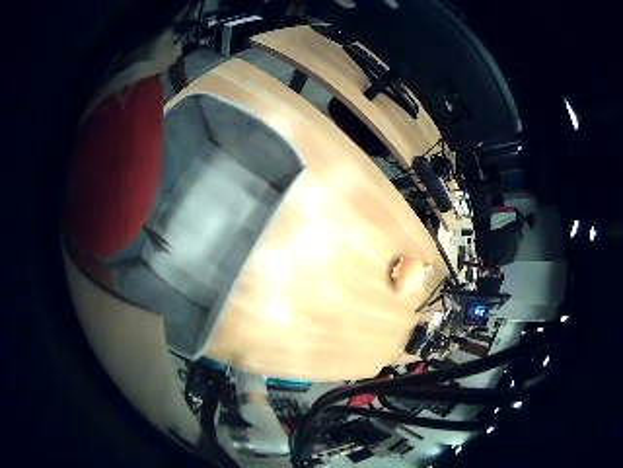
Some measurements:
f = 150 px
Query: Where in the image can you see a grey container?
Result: column 209, row 209
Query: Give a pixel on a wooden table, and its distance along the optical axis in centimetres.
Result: column 331, row 283, 37 cm
